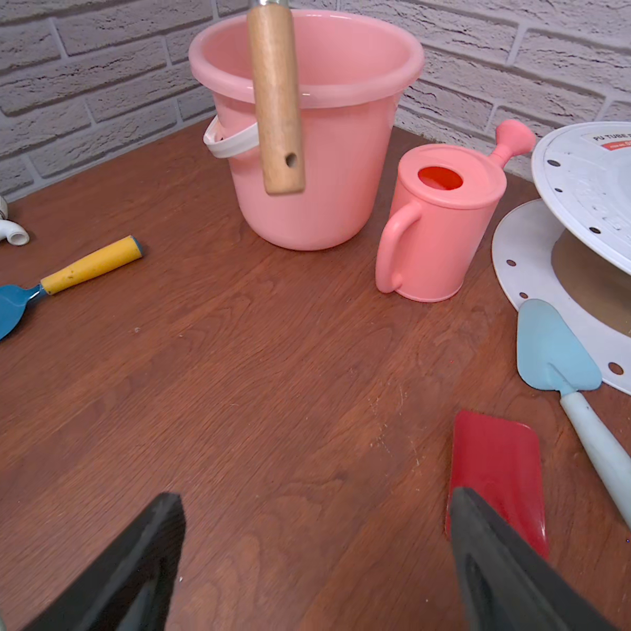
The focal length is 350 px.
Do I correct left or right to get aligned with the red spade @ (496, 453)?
Right
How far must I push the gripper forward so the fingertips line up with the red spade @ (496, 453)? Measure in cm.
13.6 centimeters
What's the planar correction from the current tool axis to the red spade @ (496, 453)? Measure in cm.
13.4 centimeters right, 12.5 centimeters down
